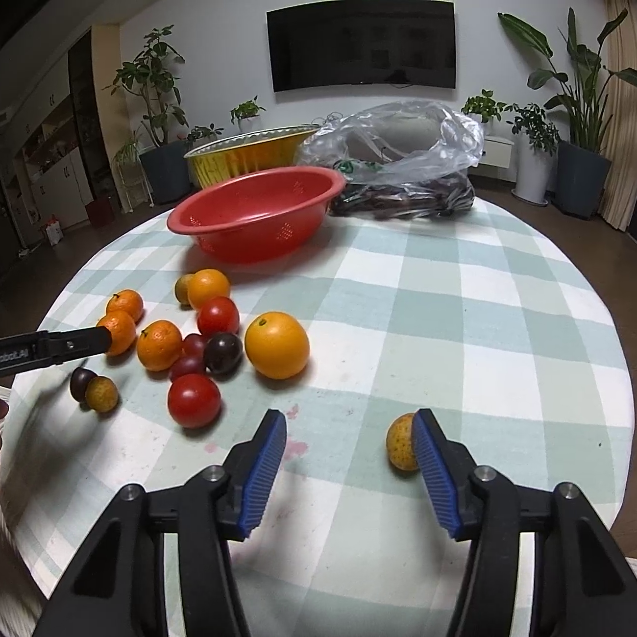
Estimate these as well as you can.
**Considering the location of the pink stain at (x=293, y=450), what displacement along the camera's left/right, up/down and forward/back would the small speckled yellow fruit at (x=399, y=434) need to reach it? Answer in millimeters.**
left 52 millimetres; down 14 millimetres; forward 17 millimetres

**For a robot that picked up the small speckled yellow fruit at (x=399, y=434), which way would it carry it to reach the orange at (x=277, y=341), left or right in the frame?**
left

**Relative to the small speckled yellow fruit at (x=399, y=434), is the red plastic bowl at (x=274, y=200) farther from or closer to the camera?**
farther

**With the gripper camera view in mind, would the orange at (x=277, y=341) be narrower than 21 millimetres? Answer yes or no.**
no

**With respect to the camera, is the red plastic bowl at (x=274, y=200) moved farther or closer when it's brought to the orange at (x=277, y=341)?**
closer

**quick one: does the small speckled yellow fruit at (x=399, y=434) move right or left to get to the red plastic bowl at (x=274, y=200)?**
left

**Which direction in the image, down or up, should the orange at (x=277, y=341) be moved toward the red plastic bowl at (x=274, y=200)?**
up

